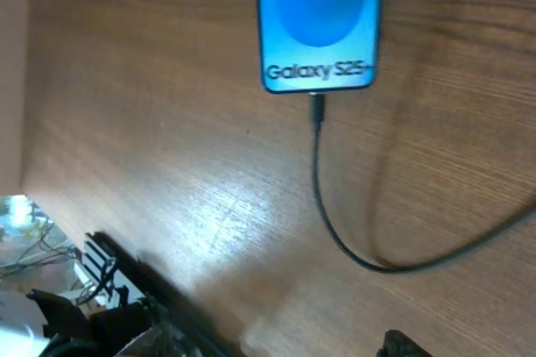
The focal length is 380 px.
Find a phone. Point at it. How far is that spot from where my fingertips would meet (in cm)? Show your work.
Where the fingertips would meet: pixel (279, 346), depth ≈ 9.5 cm
Phone: pixel (318, 33), depth ≈ 22.6 cm
Ahead = object depth − fingertip depth = 22.6 − 9.5 = 13.1 cm
Right of the fingertips ≈ 2.3 cm
Down from the fingertips ≈ -14.0 cm
Total distance = √(ahead² + right² + down²) = √(13.1² + 2.3² + (-14.0)²) = 19.3 cm
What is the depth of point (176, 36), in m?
0.423
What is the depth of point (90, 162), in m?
0.576
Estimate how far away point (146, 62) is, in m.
0.465
